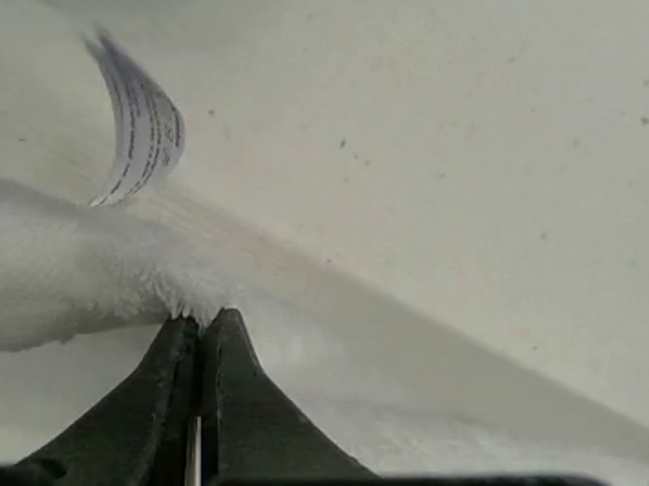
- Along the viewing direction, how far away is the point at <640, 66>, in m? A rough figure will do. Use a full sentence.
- From the lens, the point at <640, 66> is about 0.51 m away.
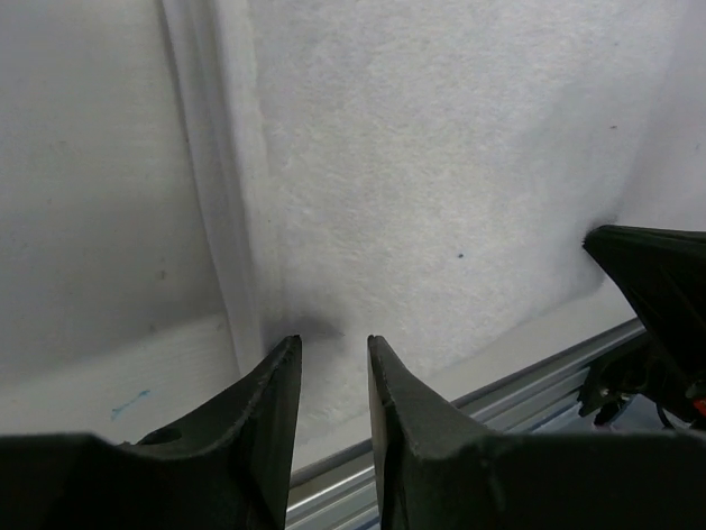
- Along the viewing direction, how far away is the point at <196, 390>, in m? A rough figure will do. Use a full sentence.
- From the lens, the point at <196, 390> is about 0.17 m away.
